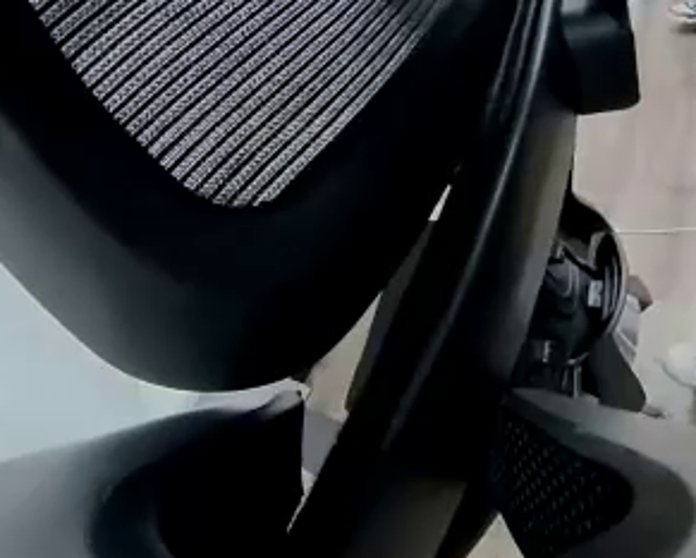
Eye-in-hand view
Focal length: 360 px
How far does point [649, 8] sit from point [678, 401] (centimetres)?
I'd say 164.2cm.
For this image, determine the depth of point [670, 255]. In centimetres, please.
79.2cm, roughly.
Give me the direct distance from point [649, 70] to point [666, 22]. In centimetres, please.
My estimate is 32.3cm.
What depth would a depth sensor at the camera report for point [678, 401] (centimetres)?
68.6cm.
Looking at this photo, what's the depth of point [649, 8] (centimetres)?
Roughly 99.6cm from the viewpoint.
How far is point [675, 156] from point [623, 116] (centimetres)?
~27.1cm
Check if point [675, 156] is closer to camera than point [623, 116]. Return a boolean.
true
